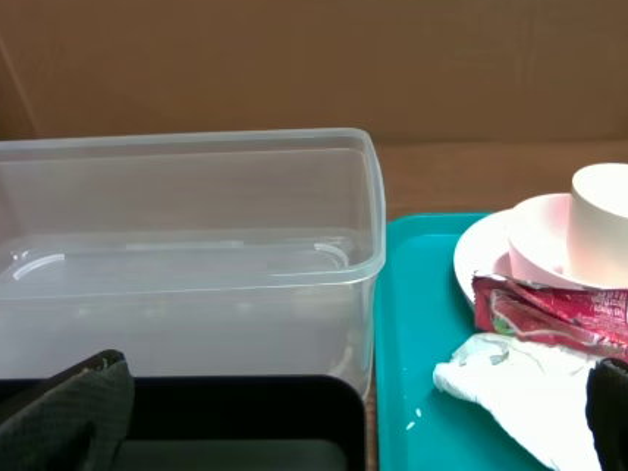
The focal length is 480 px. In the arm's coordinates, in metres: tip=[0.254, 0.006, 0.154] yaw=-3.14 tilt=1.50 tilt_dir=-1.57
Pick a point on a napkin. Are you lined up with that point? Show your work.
Napkin: pixel (523, 389)
Going straight down, the gripper lands: below the picture
Error right in the picture ≈ 0.083 m
Error up in the picture ≈ 0.102 m
Picture right, in the arm's axes = (cos(yaw), sin(yaw)) = (cos(-3.14), sin(-3.14)) = (-1.000, -0.002)
Picture up, in the arm's axes = (-sin(yaw), cos(yaw)) = (0.002, -1.000)
Move = error right × picture right + error up × picture up = 0.083 × (-1.000, -0.002) + 0.102 × (0.002, -1.000) = (-0.083, -0.102) m
Target = tip + move = (0.254, 0.006) + (-0.083, -0.102) = (0.171, -0.096) m
Distance to move = √((-0.083)² + (-0.102)²) = 0.132 m
Lined up (within 0.02 m)? 0.132 ≥ 0.02, so no
